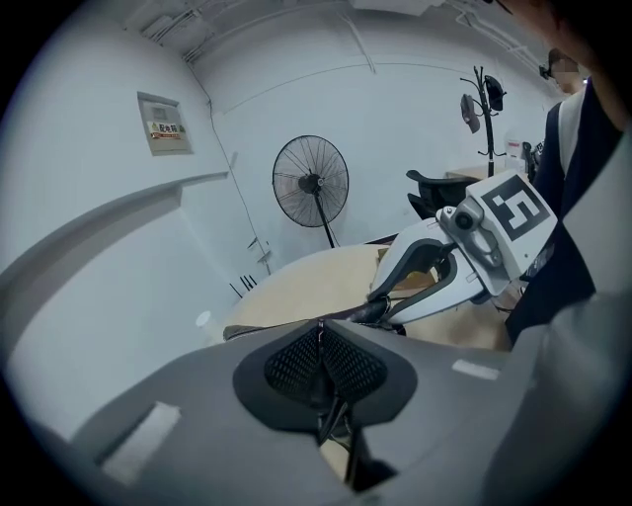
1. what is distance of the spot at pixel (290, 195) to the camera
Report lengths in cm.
about 119.9 cm
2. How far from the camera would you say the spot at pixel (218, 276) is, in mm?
about 1038 mm
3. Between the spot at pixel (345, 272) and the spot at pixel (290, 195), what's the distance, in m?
about 0.885 m
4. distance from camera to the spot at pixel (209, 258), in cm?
about 98.9 cm
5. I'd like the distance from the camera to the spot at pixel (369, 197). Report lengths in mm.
about 1497 mm
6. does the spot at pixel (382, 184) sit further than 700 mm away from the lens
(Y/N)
Y
